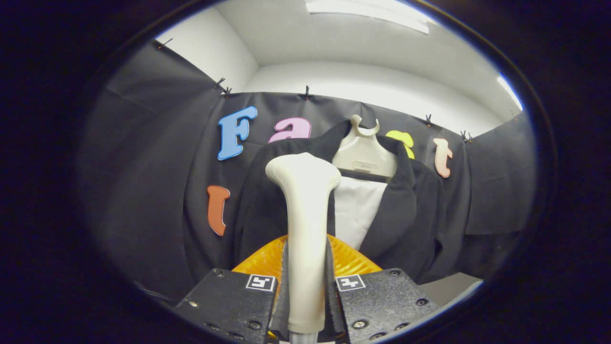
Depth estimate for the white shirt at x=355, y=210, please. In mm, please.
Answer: 212 millimetres
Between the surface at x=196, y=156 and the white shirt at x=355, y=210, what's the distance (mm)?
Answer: 846 millimetres
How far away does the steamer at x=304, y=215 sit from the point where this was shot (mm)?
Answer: 125 millimetres
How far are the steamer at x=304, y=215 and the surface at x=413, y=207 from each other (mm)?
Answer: 172 millimetres
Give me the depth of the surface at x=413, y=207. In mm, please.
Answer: 191 millimetres
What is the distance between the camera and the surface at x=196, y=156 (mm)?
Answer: 682 millimetres
